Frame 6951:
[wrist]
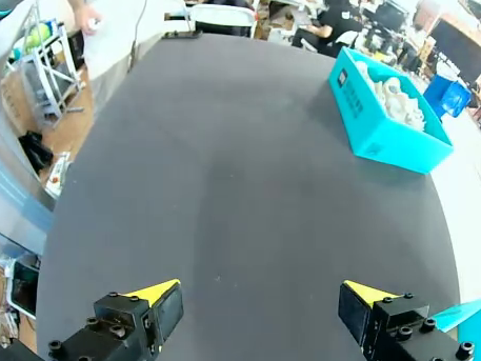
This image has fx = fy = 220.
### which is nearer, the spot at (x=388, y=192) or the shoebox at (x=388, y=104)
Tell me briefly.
Looks like the spot at (x=388, y=192).

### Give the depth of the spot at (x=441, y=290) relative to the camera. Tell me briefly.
Looks like 12.4 inches.

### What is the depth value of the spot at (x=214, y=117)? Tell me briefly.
Depth: 19.4 inches.

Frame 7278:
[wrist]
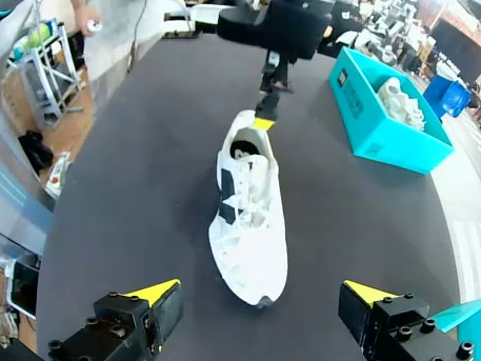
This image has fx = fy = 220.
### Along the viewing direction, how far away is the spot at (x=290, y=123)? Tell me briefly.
20.2 inches.

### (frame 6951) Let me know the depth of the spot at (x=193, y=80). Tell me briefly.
Its depth is about 22.4 inches.

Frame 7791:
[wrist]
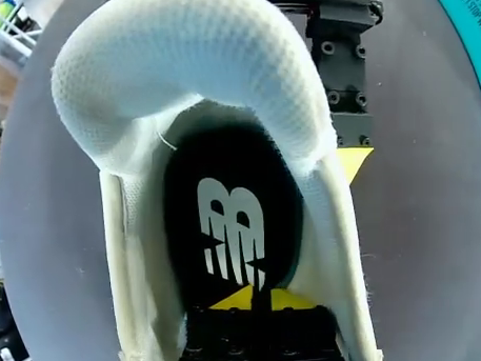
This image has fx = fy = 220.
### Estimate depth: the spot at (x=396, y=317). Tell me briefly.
4.5 inches, roughly.

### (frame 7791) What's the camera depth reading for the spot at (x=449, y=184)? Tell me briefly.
4.8 inches, roughly.

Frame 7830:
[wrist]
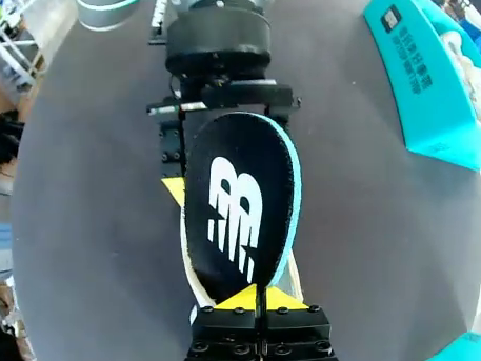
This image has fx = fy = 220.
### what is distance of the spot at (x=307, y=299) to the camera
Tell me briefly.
It's about 8.9 inches away.

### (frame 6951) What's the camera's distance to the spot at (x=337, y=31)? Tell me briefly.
Depth: 53.9 inches.

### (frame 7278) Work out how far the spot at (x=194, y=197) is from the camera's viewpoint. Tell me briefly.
About 14.9 inches from the camera.

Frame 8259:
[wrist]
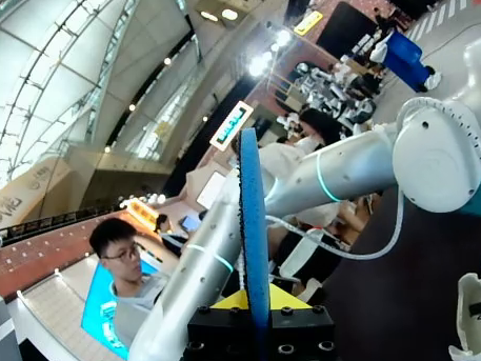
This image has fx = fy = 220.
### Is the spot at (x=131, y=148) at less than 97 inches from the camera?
no

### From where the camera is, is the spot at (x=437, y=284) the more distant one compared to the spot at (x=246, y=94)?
no

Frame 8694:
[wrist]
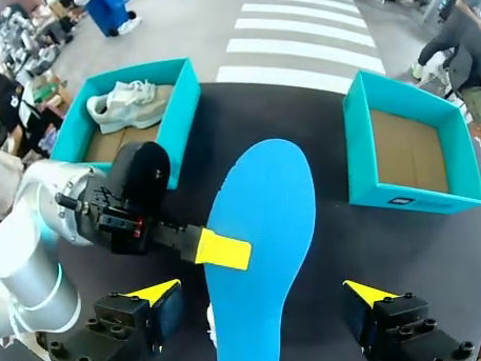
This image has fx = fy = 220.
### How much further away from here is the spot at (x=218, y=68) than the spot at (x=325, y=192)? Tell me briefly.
The gap is 47.2 inches.

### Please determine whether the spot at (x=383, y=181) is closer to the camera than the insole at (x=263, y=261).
no

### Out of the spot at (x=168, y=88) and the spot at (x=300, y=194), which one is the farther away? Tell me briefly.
The spot at (x=168, y=88) is the farther one.

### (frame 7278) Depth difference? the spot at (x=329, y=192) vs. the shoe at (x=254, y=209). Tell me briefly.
by 5.1 inches

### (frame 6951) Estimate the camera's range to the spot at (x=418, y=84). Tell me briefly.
Roughly 124.9 inches.

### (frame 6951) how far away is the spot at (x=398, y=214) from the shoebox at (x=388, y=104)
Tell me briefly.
Straight line: 14.6 inches.

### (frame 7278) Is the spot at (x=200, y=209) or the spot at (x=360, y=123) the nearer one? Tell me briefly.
Closer: the spot at (x=200, y=209)

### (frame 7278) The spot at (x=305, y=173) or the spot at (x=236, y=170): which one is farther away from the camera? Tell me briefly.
The spot at (x=305, y=173) is more distant.

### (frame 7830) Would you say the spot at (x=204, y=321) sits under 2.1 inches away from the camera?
no

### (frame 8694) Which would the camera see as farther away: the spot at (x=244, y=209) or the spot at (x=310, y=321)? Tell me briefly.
My answer is the spot at (x=310, y=321).

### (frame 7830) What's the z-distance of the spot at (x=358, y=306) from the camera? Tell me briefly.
The depth is 8.9 inches.

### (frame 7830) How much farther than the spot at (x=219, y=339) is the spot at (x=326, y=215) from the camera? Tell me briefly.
Looks like 7.0 inches.

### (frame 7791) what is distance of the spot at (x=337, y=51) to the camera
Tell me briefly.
Its depth is about 2.8 inches.

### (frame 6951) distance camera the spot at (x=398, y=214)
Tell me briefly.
16.4 inches or so.

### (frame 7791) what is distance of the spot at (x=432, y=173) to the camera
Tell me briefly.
Looks like 4.9 inches.

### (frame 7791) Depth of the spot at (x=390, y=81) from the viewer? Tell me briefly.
Its depth is about 5.3 inches.

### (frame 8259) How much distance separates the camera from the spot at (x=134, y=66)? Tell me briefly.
The spot at (x=134, y=66) sits about 175.9 inches away.

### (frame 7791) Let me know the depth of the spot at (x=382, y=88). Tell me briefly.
Somewhere near 5.3 inches.

